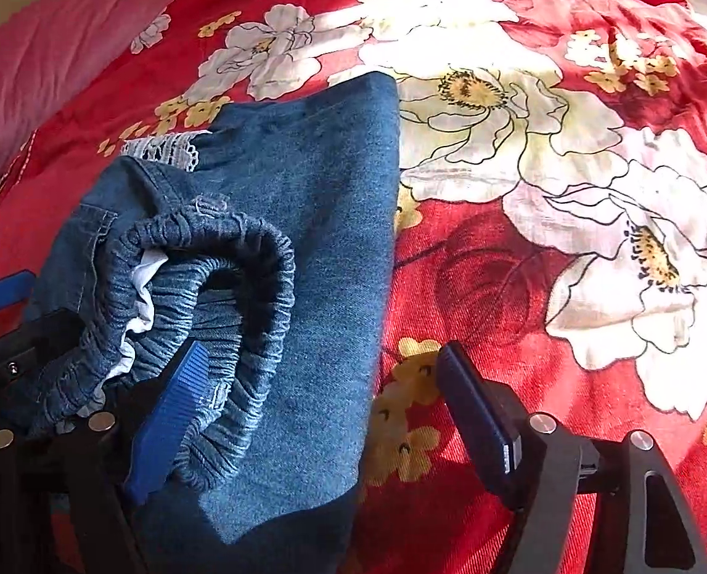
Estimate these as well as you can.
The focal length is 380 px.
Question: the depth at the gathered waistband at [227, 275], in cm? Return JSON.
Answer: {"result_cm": 11.9}

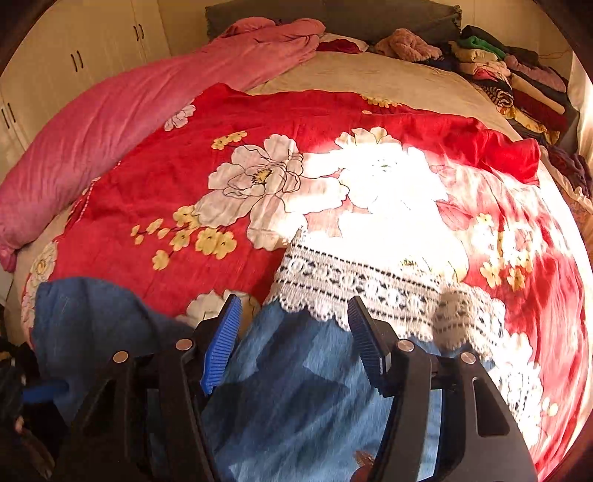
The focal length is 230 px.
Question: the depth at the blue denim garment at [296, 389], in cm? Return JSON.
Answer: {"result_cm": 10.9}

